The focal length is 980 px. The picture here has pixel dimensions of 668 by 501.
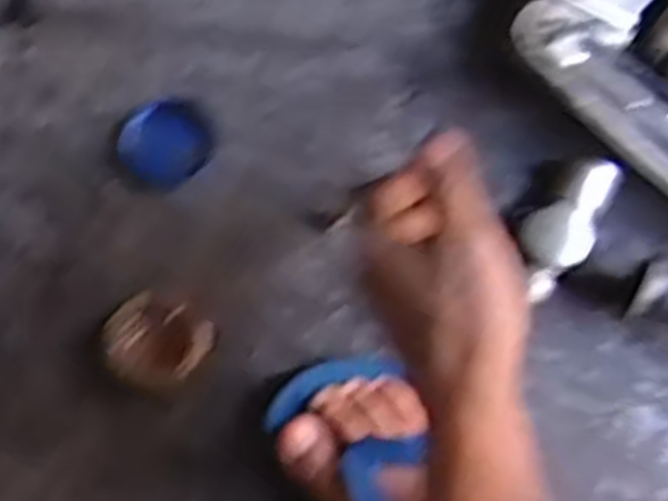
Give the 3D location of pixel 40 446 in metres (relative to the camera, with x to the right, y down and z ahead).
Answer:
(-0.187, 0.125, 0.621)

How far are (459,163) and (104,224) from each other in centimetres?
26.3

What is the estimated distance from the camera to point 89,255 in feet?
2.09

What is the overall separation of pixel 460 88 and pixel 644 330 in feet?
0.64

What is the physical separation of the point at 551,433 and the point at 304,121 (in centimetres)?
25.6

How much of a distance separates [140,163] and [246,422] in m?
0.18

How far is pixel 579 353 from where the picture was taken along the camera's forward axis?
68.0 centimetres

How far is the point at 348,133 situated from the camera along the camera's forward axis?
689 millimetres

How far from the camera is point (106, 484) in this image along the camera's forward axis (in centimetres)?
62.1

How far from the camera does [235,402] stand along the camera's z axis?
63.5 cm

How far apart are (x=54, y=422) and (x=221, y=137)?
0.718 ft

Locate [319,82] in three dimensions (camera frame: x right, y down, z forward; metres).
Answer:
(-0.011, -0.119, 0.694)

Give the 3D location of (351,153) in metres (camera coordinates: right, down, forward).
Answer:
(0.011, -0.067, 0.687)

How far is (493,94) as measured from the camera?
2.294 ft

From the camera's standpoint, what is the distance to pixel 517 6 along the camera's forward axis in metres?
0.68

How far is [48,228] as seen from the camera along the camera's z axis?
636mm

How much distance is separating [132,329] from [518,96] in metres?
0.30

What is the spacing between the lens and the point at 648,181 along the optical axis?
26.54 inches
